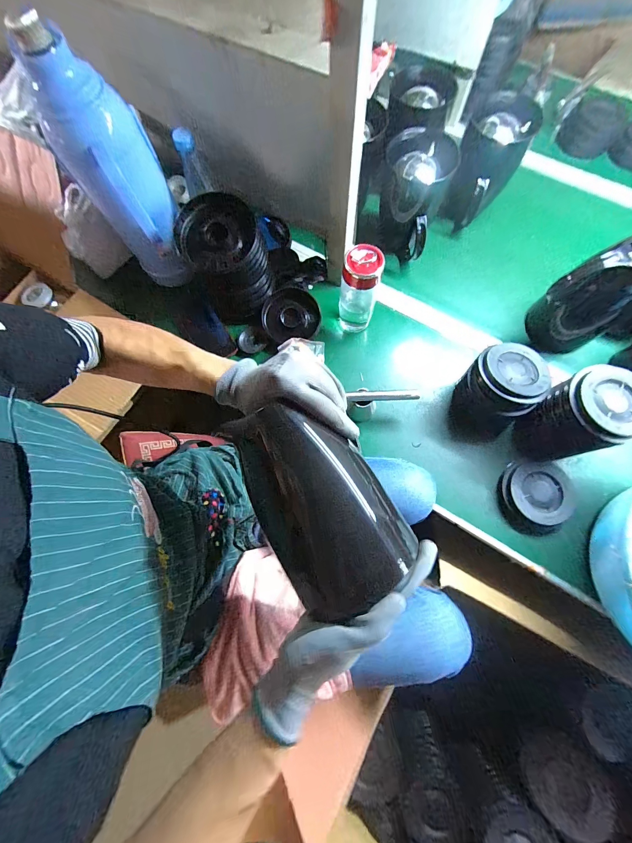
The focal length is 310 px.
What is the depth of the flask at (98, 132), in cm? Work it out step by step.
Edge pixels: (5, 26), (191, 275)
Actual span: about 52.2 cm
Apparent span = sqrt((191 - 5)^2 + (275 - 26)^2) = 311 px
Distance = focal length * actual span / apparent span = 310 * 52.2 / 311 = 52.0 cm
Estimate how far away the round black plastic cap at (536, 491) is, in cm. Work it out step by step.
Edge pixels: (498, 493), (574, 493)
Actual span: about 13.5 cm
Apparent span = 574 - 498 = 76 px
Distance = focal length * actual span / apparent span = 310 * 13.5 / 76 = 55.1 cm
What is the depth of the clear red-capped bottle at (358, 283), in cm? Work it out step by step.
Edge pixels: (367, 244), (351, 331)
Actual span: about 16.8 cm
Apparent span = sqrt((367 - 351)^2 + (331 - 244)^2) = 88 px
Distance = focal length * actual span / apparent span = 310 * 16.8 / 88 = 59.2 cm
